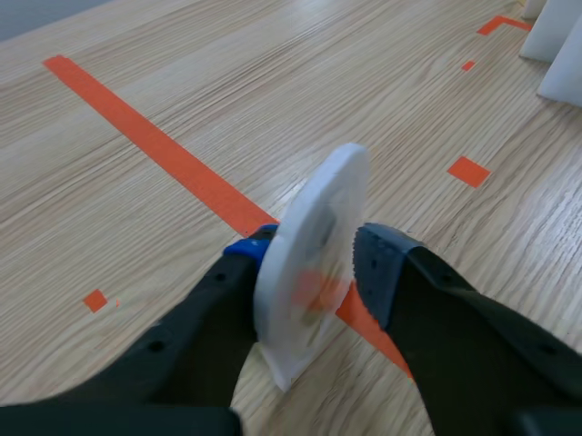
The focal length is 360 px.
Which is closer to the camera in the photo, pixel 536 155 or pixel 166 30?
pixel 536 155

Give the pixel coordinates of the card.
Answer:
[318, 246]

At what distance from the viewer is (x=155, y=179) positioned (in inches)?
8.56

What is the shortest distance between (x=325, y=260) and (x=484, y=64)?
24.7 cm

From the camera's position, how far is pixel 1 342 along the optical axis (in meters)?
0.161

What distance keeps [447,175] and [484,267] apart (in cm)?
6.2

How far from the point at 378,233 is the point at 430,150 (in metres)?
0.123

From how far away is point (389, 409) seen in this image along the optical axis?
141mm

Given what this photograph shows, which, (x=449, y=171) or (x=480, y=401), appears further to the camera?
(x=449, y=171)

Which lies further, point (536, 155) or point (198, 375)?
point (536, 155)

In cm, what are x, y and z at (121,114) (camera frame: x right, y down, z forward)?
(-12.5, -8.0, 25.6)

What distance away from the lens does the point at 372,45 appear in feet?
0.989

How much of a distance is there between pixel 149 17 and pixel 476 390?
398mm

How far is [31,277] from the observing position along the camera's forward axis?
0.180 metres

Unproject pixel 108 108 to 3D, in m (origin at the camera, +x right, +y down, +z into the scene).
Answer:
(-0.137, -0.086, 0.261)

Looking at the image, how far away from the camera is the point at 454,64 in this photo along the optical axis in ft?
0.924

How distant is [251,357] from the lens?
154 mm

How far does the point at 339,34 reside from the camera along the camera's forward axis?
0.314 meters
